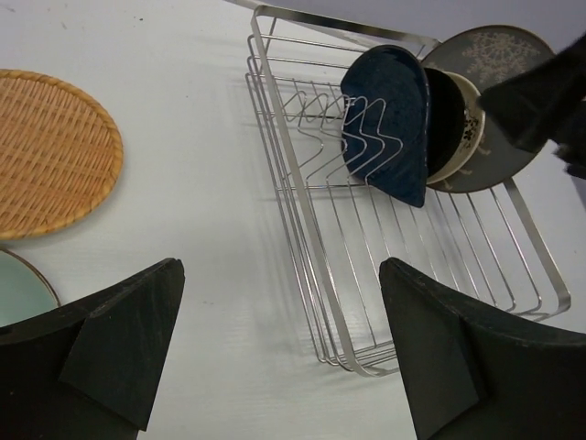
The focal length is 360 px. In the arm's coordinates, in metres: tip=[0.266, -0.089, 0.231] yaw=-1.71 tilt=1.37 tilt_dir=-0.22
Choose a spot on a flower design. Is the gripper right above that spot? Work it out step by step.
Flower design: at (499, 55)
Spot straight below the gripper: (200, 341)
Error right in the picture ≈ 0.297 m
Error up in the picture ≈ 0.329 m
Picture right, in the arm's axes = (cos(yaw), sin(yaw)) = (cos(-1.71), sin(-1.71)) = (-0.139, -0.990)
Picture up, in the arm's axes = (-sin(yaw), cos(yaw)) = (0.990, -0.139)
Move = error right · picture right + error up · picture up = 0.297 · (-0.139, -0.990) + 0.329 · (0.990, -0.139) = (0.284, -0.340) m
Target = tip + move = (0.266, -0.089) + (0.284, -0.340) = (0.550, -0.429) m
Distance to move = √(0.284² + (-0.340)²) = 0.443 m
Lined up (within 0.02 m)? 0.443 ≥ 0.02, so no
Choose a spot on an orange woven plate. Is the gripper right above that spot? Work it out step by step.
Orange woven plate: at (59, 139)
Spot straight below the gripper: (200, 341)
Error right in the picture ≈ -0.160 m
Error up in the picture ≈ 0.178 m
Picture right, in the arm's axes = (cos(yaw), sin(yaw)) = (cos(-1.71), sin(-1.71)) = (-0.139, -0.990)
Picture up, in the arm's axes = (-sin(yaw), cos(yaw)) = (0.990, -0.139)
Move = error right · picture right + error up · picture up = -0.160 · (-0.139, -0.990) + 0.178 · (0.990, -0.139) = (0.198, 0.134) m
Target = tip + move = (0.266, -0.089) + (0.198, 0.134) = (0.464, 0.045) m
Distance to move = √(0.198² + 0.134²) = 0.239 m
Lined up (within 0.02 m)? 0.239 ≥ 0.02, so no
